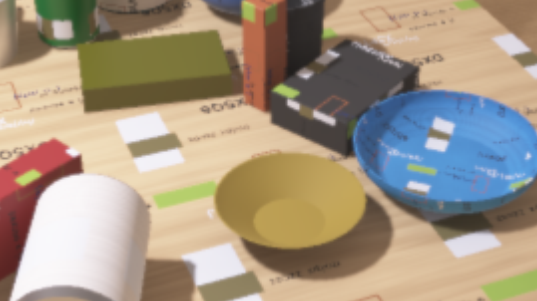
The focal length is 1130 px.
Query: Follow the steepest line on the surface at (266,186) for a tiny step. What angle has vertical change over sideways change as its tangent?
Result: 37 deg
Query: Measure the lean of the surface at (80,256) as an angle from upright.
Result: 80 deg
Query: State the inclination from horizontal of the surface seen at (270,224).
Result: 1 deg
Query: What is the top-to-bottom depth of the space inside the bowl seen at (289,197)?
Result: 21 millimetres
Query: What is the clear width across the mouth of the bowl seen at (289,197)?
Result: 100 millimetres
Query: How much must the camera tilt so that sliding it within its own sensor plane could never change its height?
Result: 54 deg
